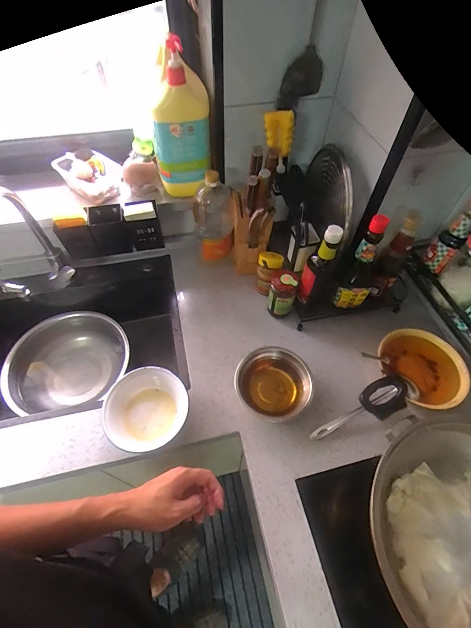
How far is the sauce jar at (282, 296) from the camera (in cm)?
80.8
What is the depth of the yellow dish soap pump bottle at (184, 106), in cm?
71.5
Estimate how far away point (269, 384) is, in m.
0.67
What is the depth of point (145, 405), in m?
0.64
